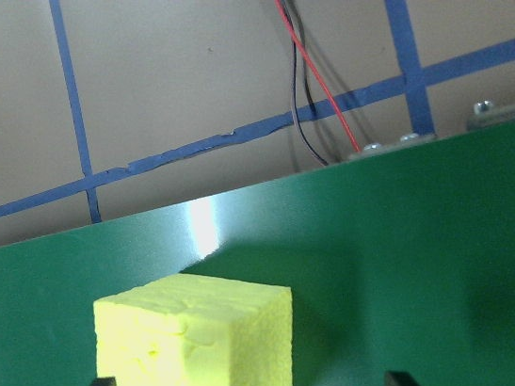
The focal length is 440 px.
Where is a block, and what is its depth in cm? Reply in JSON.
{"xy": [195, 366], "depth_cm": 15.4}
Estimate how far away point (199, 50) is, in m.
0.284
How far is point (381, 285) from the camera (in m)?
0.176
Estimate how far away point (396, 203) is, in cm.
17.0
